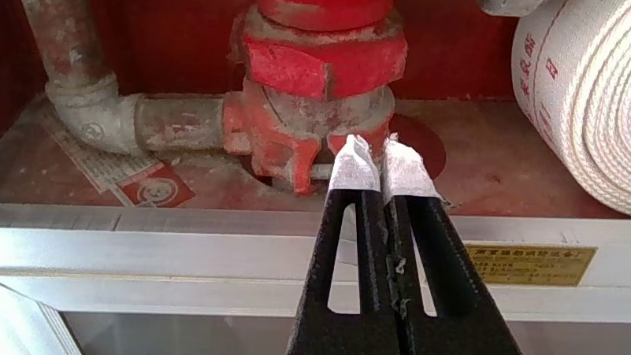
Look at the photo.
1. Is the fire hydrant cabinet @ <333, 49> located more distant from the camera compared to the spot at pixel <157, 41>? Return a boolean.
False
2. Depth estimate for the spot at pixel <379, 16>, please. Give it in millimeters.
256 millimeters
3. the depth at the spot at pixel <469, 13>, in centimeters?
35 centimeters
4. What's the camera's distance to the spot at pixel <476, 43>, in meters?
0.37 meters
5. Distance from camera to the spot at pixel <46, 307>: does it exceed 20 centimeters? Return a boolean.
True
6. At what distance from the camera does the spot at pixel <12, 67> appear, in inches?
15 inches
